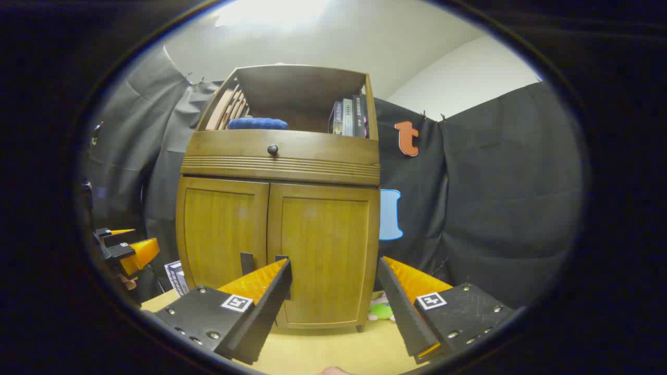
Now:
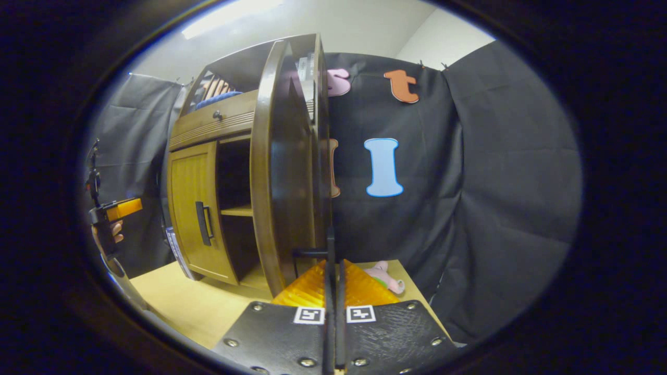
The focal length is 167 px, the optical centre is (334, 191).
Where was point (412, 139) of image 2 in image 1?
[411, 191]
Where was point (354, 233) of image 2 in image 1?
hidden
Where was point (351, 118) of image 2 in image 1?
hidden
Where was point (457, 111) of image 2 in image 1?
[446, 164]
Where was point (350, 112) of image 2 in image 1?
hidden
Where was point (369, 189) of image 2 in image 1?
hidden
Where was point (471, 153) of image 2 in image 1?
[454, 203]
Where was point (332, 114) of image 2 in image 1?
hidden
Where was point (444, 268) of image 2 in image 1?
hidden
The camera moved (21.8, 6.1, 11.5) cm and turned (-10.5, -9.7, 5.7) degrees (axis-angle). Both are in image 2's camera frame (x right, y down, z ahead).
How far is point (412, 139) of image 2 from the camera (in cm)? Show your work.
In image 1: (411, 191)
Lens distortion: too large to triangulate
Depth ~ 71.0 cm
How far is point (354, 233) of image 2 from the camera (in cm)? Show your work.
In image 1: hidden, so can't triangulate
Depth ~ 77.2 cm
